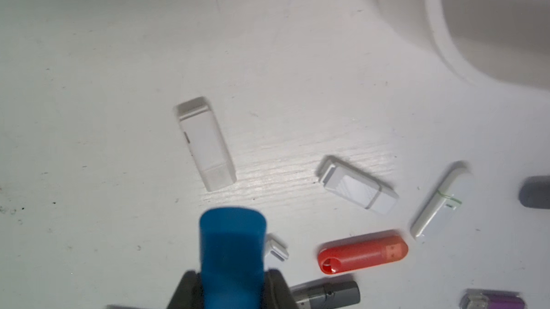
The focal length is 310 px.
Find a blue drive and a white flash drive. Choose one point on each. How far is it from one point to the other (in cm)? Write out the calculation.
Blue drive: pixel (231, 226), depth ≈ 8.2 cm
White flash drive: pixel (198, 123), depth ≈ 18.6 cm
Gap in the image plane ≈ 3.1 cm
Depth gap = 18.6 - 8.2 = 10.4 cm
Total distance = √(gap in the image plane² + depth gap²) = √(3.1² + 10.4²) = 10.9 cm
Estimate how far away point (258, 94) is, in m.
0.187
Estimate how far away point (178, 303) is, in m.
0.078
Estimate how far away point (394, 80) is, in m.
0.188
